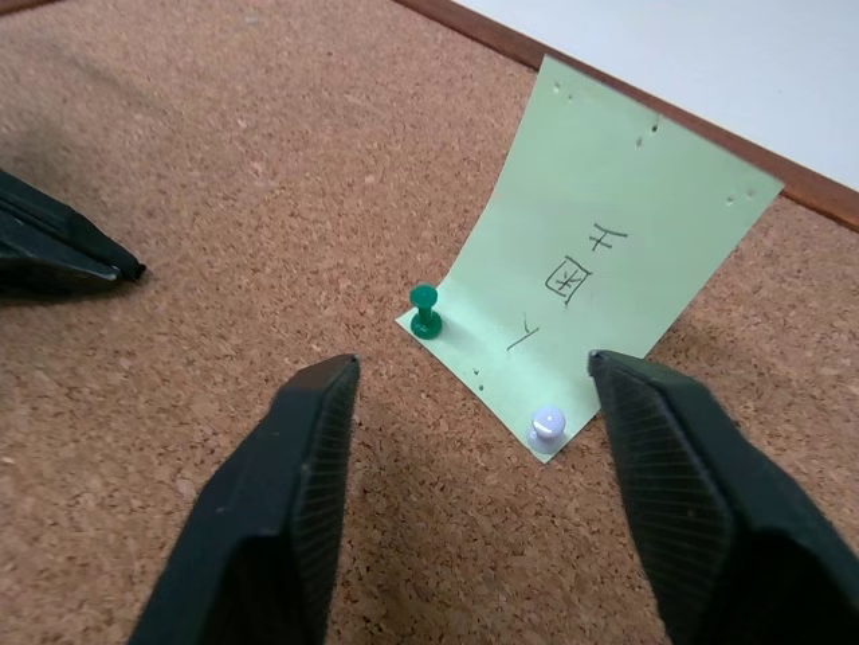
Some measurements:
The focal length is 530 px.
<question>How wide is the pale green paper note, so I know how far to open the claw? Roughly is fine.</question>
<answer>roughly 0.05 meters</answer>
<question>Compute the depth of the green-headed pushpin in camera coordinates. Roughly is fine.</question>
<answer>roughly 0.12 meters</answer>
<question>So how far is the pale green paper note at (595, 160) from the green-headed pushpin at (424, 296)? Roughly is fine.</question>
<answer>roughly 0.05 meters</answer>
